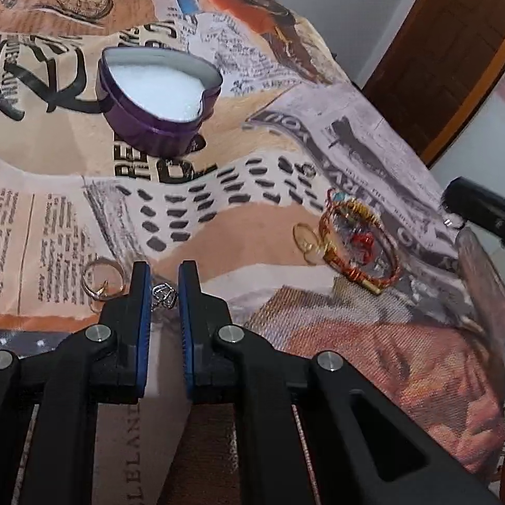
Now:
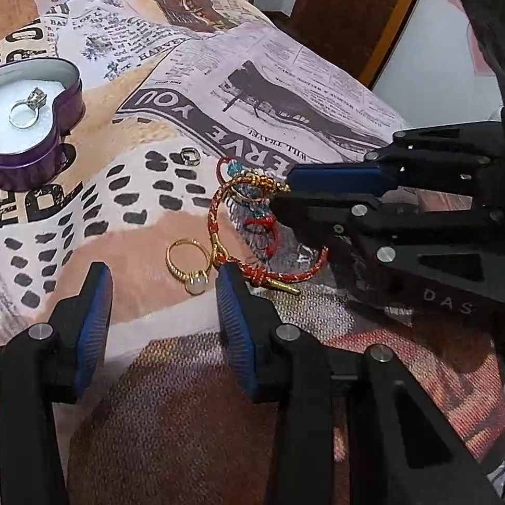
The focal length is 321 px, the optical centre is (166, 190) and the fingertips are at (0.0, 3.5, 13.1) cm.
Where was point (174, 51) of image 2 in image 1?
[294, 88]
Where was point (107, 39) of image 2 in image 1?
[233, 60]
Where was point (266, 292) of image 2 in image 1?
[356, 287]
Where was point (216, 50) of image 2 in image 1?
[323, 99]
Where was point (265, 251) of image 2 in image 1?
[361, 259]
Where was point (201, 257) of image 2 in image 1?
[316, 243]
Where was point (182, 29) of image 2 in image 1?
[295, 72]
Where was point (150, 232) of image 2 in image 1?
[282, 212]
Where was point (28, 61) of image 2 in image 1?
[177, 53]
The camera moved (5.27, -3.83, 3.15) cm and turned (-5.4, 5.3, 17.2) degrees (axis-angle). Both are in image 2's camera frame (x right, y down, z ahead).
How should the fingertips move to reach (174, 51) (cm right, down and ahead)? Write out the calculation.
In image 1: (294, 88)
Lens distortion: too large to triangulate
Estimated depth ≈ 25.1 cm
Right of the camera ≈ 0.7 cm
Down from the camera ≈ -11.7 cm
From the fingertips = (right, down, depth) - fingertips = (0.7, -11.7, 25.1) - (0.0, 3.5, 13.1) = (0.7, -15.2, 12.0) cm
Would closing now pinch that exact spot? no
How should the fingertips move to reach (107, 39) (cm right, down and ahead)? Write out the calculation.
In image 1: (233, 60)
Lens distortion: too large to triangulate
Estimated depth ≈ 29.3 cm
Right of the camera ≈ -6.0 cm
Down from the camera ≈ -15.2 cm
From the fingertips = (right, down, depth) - fingertips = (-6.0, -15.2, 29.3) - (0.0, 3.5, 13.1) = (-6.0, -18.7, 16.2) cm
Would closing now pinch that exact spot? no
